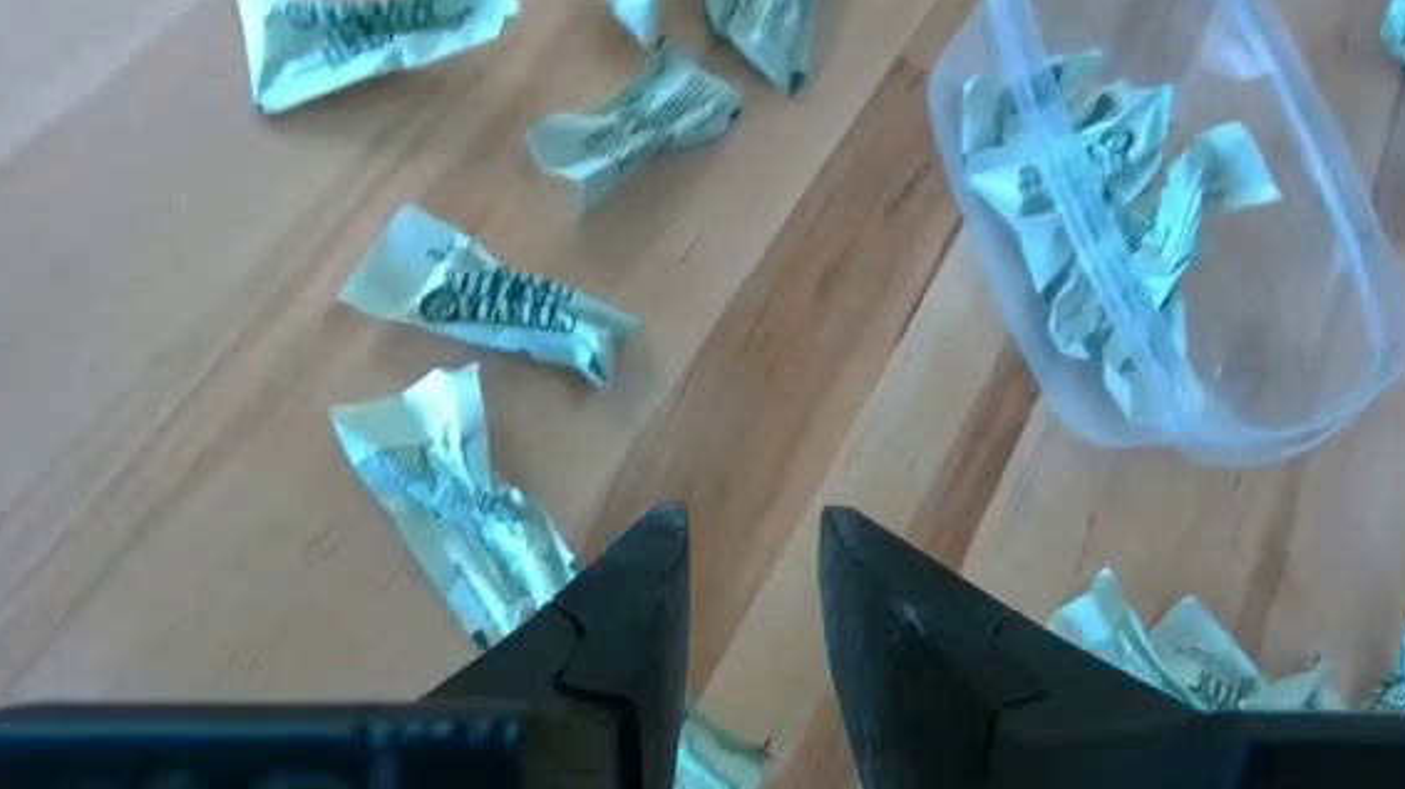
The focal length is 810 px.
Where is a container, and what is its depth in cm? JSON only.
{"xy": [1289, 361], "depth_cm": 26.6}
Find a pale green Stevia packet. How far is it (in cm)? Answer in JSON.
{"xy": [671, 112], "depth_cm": 20.0}
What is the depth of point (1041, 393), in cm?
22.9
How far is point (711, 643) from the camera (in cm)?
18.0
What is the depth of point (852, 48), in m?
0.235
